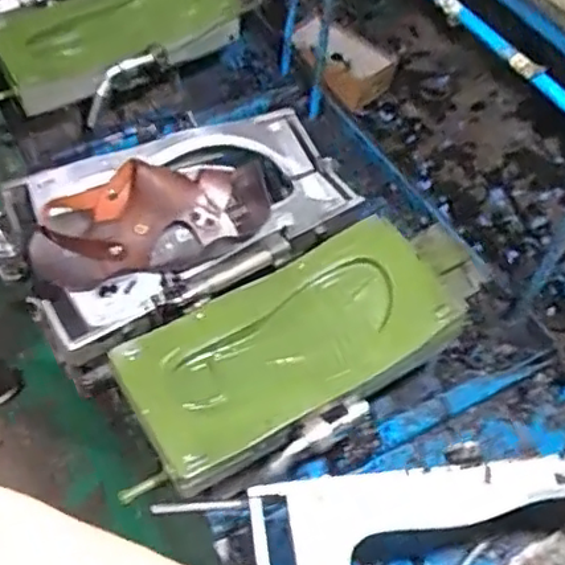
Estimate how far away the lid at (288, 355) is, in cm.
81.8
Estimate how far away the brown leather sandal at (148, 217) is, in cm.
86.3
